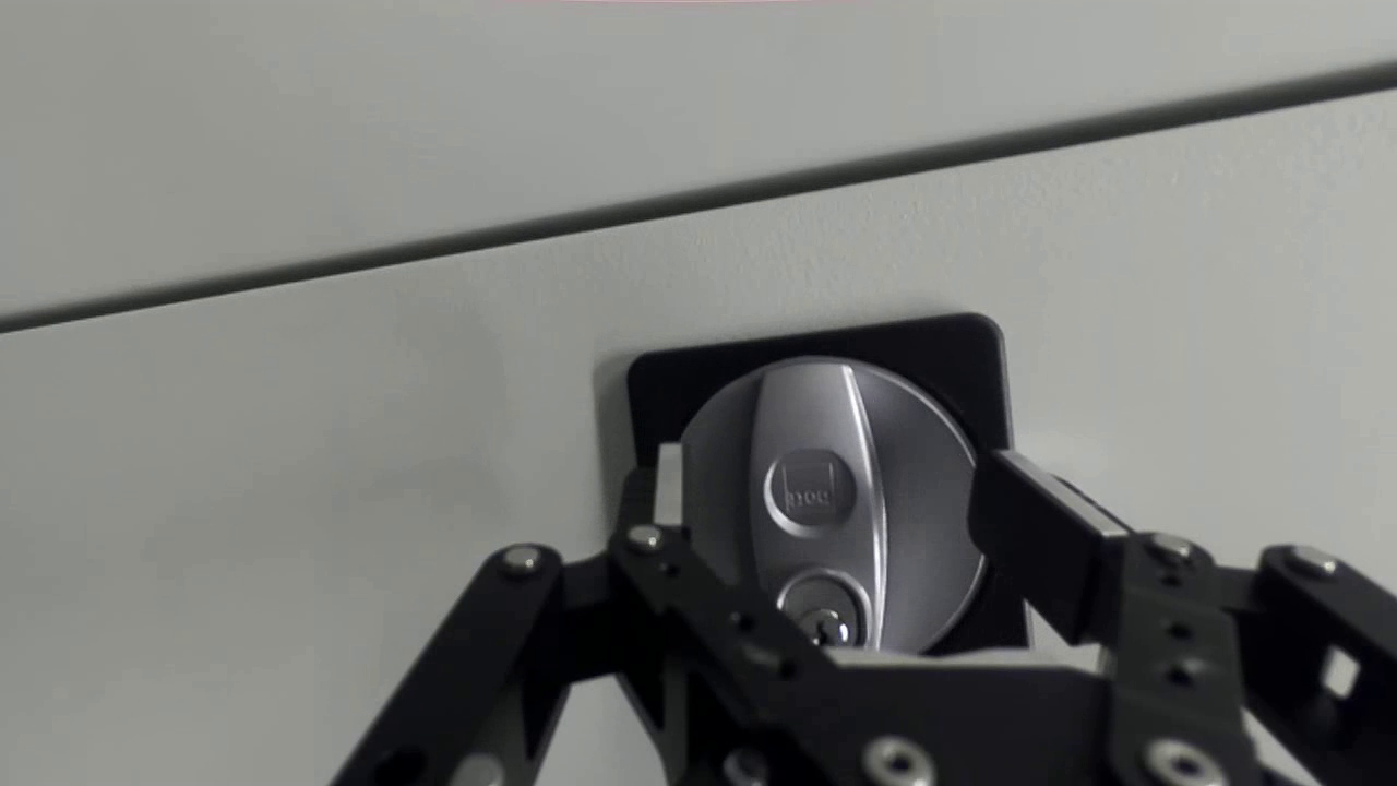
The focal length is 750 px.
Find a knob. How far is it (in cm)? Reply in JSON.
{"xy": [835, 503], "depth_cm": 16.5}
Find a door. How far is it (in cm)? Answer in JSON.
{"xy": [329, 492], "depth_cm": 21.7}
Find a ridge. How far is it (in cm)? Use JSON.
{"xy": [808, 557], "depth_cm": 16.5}
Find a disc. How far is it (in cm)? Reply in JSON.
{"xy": [928, 471], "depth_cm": 16.4}
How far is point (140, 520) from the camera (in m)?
0.236
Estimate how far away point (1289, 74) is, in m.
0.152
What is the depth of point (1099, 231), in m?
0.160
